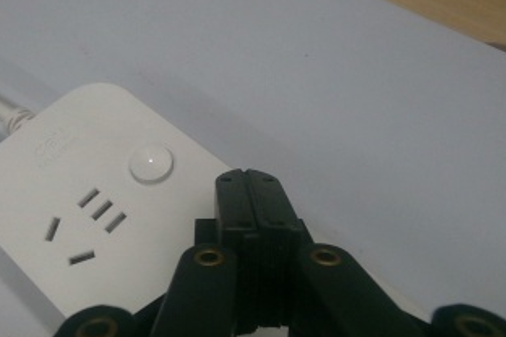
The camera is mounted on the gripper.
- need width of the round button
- 0.014 m
